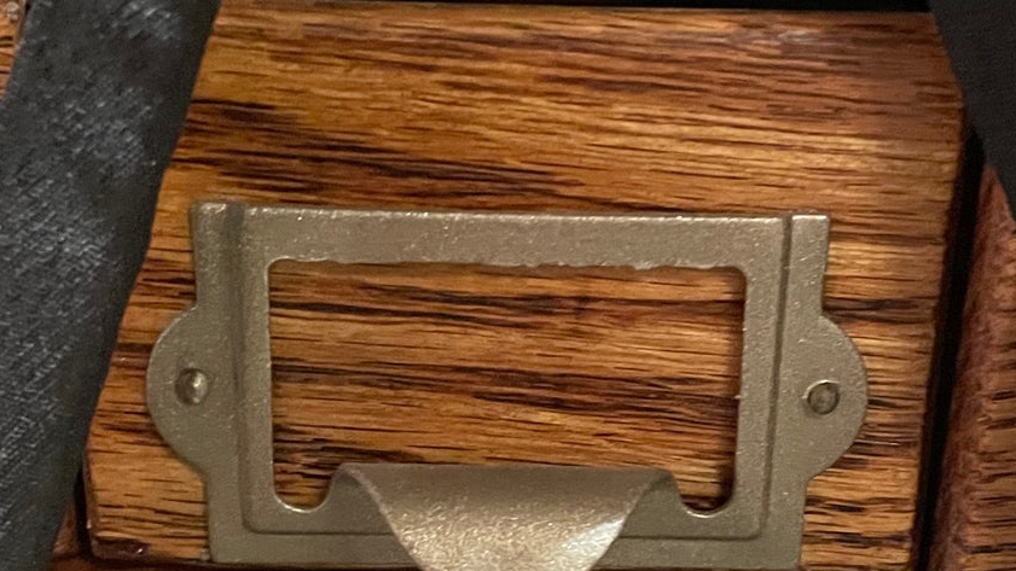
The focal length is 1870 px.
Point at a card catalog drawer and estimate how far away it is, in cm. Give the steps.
Position in the image: (534, 295)
Opposite edges: (122, 343), (939, 245)
Apparent size = sqrt((939 - 122)^2 + (343 - 245)^2) = 823 px
Real size: about 11.9 cm
Depth = focal length * real size / apparent size = 1870 * 11.9 / 823 = 27.0 cm
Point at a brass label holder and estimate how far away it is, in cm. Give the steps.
Position in the image: (504, 501)
Opposite edges: (147, 397), (860, 411)
Apparent size = sqrt((860 - 147)^2 + (411 - 397)^2) = 713 px
Real size: about 10.4 cm
Depth = focal length * real size / apparent size = 1870 * 10.4 / 713 = 27.3 cm
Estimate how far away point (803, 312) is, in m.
0.270
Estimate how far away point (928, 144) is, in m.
0.266
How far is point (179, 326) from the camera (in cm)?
27.1
